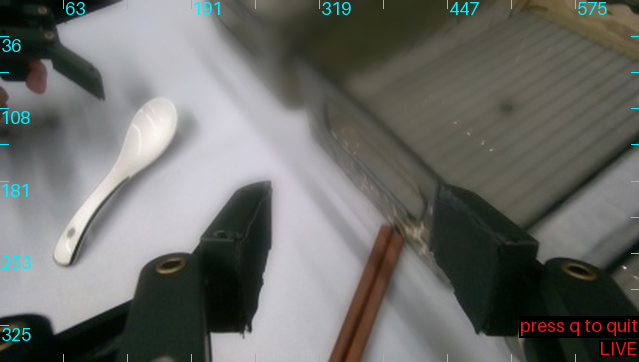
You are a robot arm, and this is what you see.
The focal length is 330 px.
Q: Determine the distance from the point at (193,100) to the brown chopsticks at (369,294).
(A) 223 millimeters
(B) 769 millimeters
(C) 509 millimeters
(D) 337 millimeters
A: (A)
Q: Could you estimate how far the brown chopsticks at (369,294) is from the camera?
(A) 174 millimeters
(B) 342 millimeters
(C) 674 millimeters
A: (A)
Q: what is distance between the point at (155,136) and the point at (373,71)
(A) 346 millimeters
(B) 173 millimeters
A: (B)
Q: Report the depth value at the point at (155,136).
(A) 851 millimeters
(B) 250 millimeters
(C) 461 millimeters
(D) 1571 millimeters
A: (B)
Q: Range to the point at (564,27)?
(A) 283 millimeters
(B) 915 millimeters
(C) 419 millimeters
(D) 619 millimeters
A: (A)
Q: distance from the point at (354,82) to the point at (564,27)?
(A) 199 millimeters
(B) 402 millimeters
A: (A)
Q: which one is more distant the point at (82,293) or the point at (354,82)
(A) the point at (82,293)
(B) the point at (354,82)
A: (B)
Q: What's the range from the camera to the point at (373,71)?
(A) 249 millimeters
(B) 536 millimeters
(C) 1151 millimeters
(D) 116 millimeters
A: (A)
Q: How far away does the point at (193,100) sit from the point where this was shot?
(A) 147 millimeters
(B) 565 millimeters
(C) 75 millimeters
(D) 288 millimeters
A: (D)
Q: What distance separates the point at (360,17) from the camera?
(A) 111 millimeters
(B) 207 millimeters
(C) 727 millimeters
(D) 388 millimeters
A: (B)
